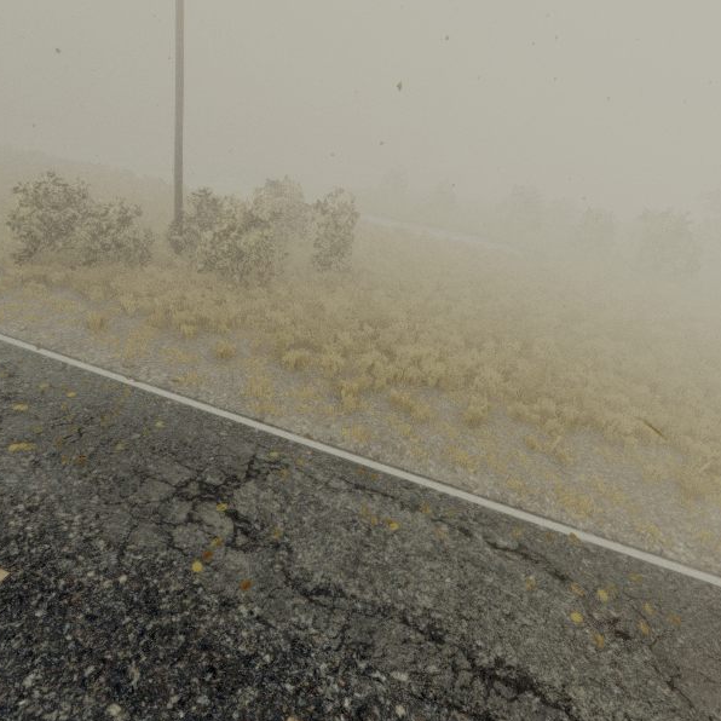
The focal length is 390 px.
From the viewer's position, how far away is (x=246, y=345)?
9.86m

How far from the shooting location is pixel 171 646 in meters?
3.95

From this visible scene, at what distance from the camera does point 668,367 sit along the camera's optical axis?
11750 millimetres

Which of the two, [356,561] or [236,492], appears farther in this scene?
[236,492]

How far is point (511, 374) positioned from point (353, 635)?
292 inches

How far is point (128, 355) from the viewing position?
28.4 ft

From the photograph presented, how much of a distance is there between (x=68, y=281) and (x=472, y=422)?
1251cm

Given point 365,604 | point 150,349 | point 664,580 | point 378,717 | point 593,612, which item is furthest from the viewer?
point 150,349

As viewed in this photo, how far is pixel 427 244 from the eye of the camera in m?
20.7

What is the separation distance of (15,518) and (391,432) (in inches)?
229

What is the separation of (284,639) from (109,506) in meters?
2.97

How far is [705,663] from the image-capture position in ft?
15.3

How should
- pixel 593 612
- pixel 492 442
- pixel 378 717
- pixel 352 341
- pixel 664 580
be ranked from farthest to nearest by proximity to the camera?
pixel 352 341, pixel 492 442, pixel 664 580, pixel 593 612, pixel 378 717

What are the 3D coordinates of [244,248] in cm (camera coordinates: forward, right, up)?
(1205, -363, 351)

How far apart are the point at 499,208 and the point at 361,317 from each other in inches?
1151

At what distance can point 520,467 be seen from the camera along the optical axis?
741 centimetres

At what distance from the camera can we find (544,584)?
520cm

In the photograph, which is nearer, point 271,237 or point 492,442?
point 492,442

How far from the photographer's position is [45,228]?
38.4ft

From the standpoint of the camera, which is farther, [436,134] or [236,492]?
[436,134]

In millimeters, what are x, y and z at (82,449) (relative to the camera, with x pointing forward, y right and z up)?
(5971, -4348, -1391)
